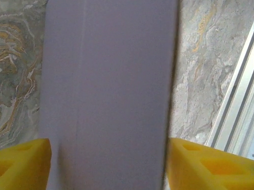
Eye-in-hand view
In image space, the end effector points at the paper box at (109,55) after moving up.
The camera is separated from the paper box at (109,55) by 66 millimeters.
